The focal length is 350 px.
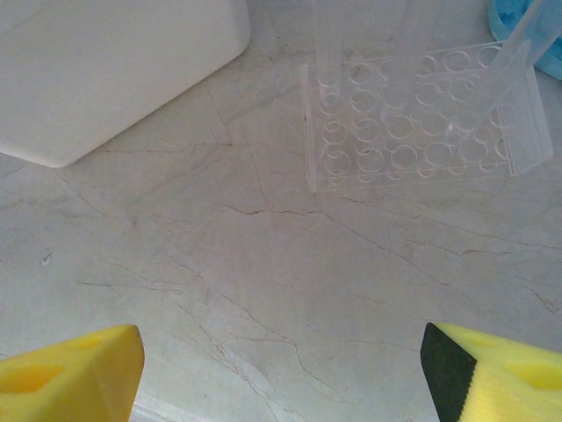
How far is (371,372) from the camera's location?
0.21 metres

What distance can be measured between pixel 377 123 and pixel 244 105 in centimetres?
9.6

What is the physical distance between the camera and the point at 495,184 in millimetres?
218

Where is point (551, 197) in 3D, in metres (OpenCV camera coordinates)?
(0.170, -0.009, 0.212)

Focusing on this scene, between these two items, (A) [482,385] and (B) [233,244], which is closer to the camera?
(A) [482,385]

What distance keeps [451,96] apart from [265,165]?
5.15 inches

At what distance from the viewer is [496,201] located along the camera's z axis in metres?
0.22

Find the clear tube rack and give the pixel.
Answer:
[421, 132]

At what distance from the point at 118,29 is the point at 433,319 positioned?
0.794 feet

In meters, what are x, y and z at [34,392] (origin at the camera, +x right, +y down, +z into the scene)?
(-0.043, 0.032, 0.061)

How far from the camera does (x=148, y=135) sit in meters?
0.26

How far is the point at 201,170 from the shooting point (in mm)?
249

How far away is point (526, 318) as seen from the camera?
200 millimetres

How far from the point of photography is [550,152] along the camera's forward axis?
197mm

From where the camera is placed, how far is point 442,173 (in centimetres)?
22.4

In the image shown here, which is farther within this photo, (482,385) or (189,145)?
(189,145)

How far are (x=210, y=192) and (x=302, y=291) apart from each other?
94mm
